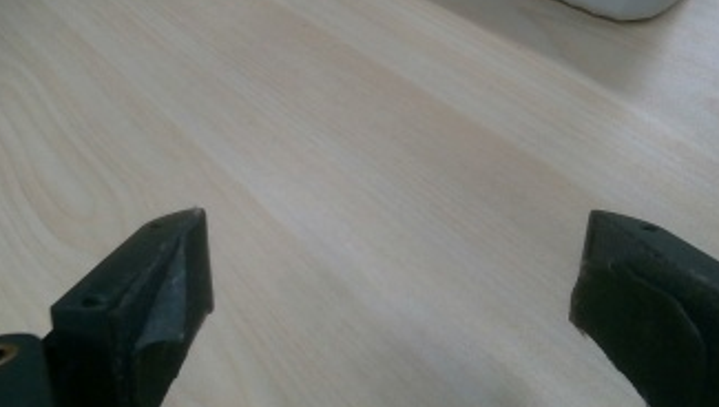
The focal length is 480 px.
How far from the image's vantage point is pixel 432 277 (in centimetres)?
15.2

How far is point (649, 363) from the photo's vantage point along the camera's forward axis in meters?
0.079

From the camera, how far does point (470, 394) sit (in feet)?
0.434

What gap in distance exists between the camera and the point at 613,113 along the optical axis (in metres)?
0.182

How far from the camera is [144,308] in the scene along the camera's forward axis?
7.0 cm

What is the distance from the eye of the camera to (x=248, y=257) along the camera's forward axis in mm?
161

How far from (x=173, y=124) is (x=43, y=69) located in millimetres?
85

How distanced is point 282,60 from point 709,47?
178 mm

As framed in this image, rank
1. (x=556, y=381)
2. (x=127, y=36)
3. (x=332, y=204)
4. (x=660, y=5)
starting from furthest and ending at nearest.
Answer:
(x=127, y=36), (x=660, y=5), (x=332, y=204), (x=556, y=381)

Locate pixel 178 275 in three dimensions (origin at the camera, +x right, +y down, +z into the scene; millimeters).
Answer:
(-32, 12, 82)

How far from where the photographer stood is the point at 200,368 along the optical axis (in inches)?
5.57

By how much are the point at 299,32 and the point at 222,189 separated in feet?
0.303

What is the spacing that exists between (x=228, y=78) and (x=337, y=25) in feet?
0.188

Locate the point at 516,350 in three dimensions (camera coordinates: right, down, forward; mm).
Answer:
(45, 42, 138)

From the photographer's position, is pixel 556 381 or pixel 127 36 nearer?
pixel 556 381

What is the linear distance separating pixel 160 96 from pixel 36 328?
10.6 cm

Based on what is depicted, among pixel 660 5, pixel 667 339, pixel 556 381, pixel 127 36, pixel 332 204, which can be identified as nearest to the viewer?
pixel 667 339

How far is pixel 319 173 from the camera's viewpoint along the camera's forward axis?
17.8cm

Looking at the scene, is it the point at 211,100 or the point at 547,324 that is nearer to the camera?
the point at 547,324

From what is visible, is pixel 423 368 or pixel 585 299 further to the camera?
pixel 423 368

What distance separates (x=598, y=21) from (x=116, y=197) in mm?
214

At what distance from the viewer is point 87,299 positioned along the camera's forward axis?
2.55 inches

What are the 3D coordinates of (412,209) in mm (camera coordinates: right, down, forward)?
(18, 2, 167)
